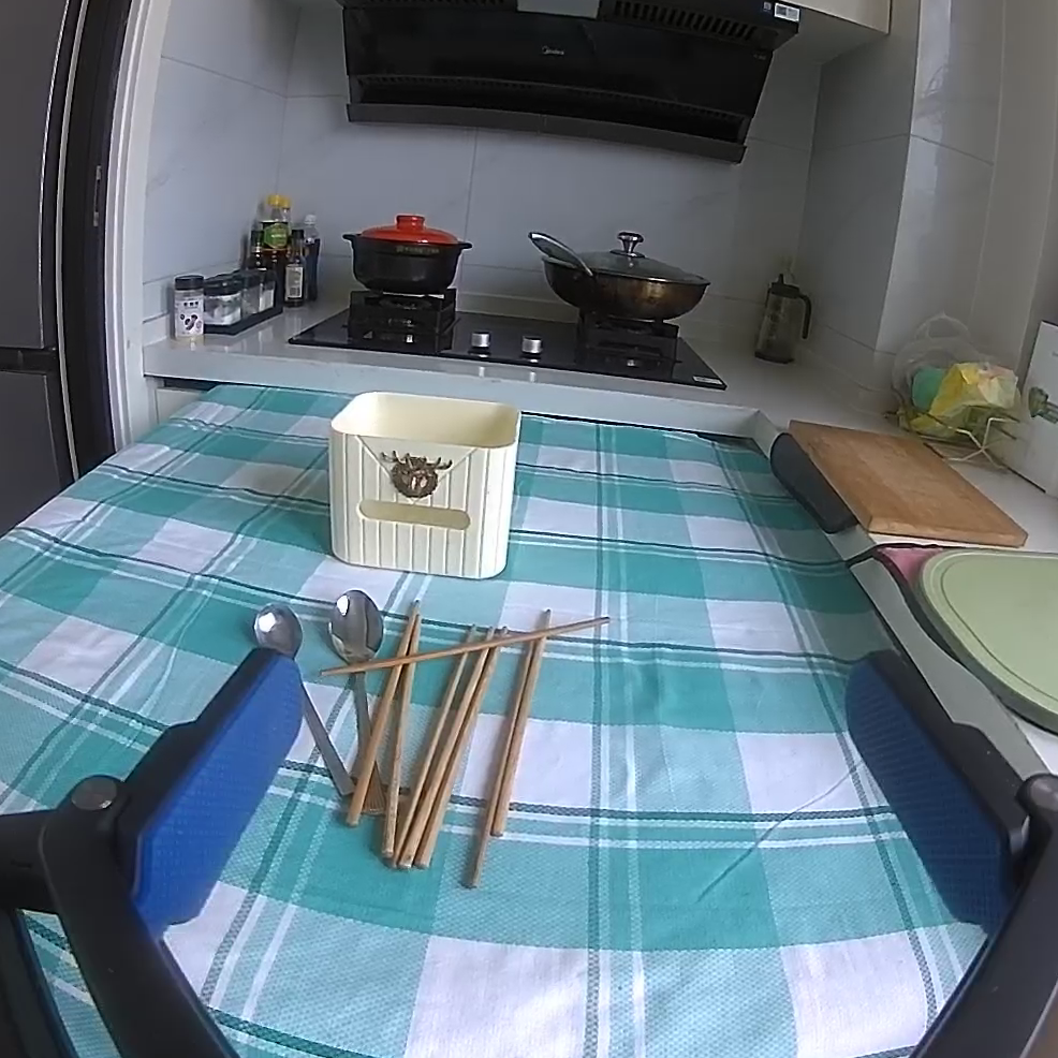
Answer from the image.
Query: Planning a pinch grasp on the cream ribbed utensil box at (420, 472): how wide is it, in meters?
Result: 0.158
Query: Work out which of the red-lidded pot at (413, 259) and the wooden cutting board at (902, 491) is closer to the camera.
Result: wooden cutting board
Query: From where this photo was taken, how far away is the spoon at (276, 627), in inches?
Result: 17.3
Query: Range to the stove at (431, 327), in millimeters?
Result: 1197
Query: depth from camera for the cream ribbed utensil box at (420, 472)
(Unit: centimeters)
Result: 53.4
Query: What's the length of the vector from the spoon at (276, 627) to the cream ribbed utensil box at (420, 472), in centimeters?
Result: 17.3
